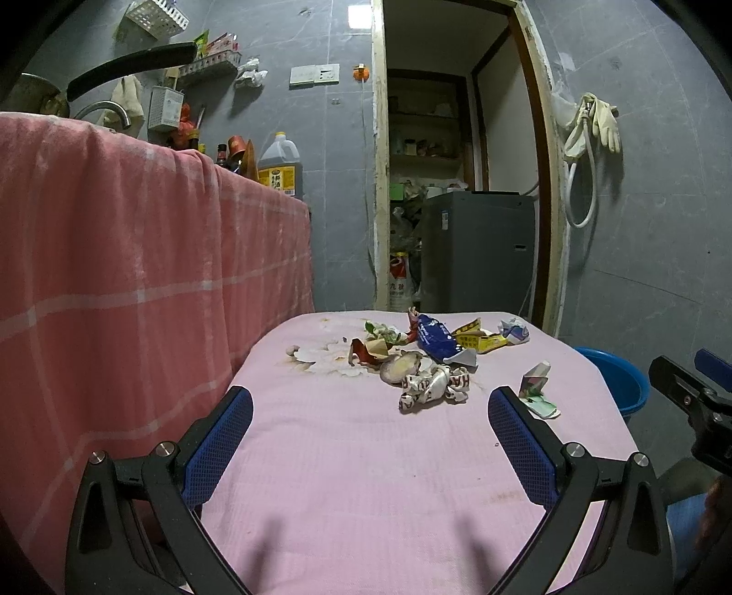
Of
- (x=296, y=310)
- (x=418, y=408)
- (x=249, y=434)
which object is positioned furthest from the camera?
(x=296, y=310)

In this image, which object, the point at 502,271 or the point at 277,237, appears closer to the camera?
the point at 277,237

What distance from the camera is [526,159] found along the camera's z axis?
124.5 cm

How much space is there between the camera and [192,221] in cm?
21.6

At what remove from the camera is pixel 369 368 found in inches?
12.03

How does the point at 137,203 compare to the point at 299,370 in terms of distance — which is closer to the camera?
the point at 137,203

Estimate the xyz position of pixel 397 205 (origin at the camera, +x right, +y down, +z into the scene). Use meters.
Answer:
(0.204, -0.715, 1.855)

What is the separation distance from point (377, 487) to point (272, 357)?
226 mm

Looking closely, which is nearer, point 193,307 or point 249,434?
point 249,434

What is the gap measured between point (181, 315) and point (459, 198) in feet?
4.089

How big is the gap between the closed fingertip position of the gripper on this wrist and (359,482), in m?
0.088

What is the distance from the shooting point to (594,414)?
0.197m

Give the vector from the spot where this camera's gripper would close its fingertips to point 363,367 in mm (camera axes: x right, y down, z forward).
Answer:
(-5, 32, 178)

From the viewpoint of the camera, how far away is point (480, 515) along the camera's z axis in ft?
0.414

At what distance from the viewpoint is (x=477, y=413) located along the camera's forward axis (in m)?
0.217

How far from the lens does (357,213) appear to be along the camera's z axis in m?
0.858

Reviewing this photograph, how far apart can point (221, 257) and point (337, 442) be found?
238mm

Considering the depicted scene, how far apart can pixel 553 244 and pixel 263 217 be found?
3.434ft

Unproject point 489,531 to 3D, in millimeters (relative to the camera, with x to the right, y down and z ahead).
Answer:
(72, 131, 114)

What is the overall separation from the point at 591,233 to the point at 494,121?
124.1 centimetres

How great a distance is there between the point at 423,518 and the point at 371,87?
1068mm

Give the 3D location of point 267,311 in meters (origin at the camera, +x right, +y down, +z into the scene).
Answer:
(-0.178, 0.006, 0.477)

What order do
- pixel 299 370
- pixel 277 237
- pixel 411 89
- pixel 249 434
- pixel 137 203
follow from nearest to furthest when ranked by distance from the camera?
1. pixel 137 203
2. pixel 249 434
3. pixel 299 370
4. pixel 277 237
5. pixel 411 89

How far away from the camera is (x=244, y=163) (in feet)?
2.149

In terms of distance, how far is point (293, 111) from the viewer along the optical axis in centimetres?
74.9

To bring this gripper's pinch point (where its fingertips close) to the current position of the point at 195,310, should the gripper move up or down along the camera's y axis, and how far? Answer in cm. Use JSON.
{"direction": "up", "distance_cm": 3.3}

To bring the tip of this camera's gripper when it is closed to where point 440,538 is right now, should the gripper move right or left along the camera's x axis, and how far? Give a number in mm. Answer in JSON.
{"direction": "right", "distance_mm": 41}
